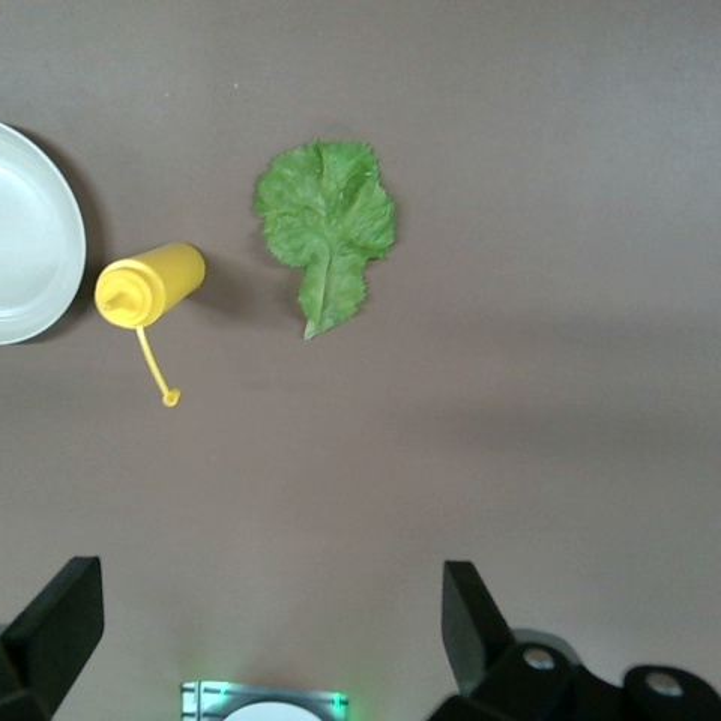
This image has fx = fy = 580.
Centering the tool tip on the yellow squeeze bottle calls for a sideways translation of 4in to the left.
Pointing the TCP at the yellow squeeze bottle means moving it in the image up.
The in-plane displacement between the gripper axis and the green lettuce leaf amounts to 1in to the right and 6in up.
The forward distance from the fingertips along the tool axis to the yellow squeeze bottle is 10in.
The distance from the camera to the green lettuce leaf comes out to 20in.
